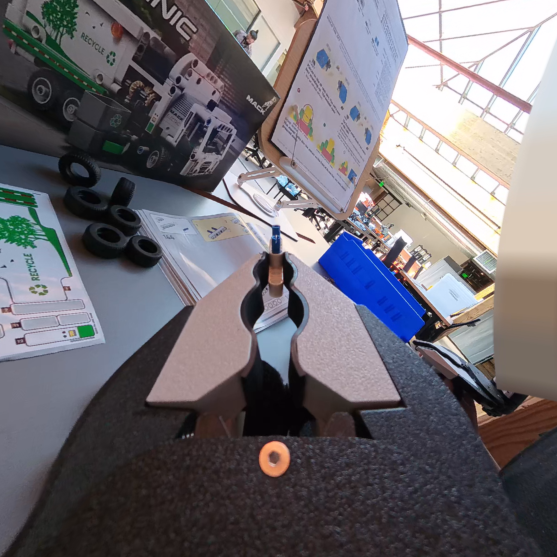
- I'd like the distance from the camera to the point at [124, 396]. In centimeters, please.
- About 6.4 cm.
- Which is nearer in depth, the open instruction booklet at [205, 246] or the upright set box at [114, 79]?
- The upright set box, it seems.
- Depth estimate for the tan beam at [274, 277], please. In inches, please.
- Depth: 5.2 in.
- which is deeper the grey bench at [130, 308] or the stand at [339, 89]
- The stand lies farther out.
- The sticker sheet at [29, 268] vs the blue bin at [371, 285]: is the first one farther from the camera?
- No.
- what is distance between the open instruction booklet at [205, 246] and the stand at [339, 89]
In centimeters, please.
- About 42.9 cm, straight-line.
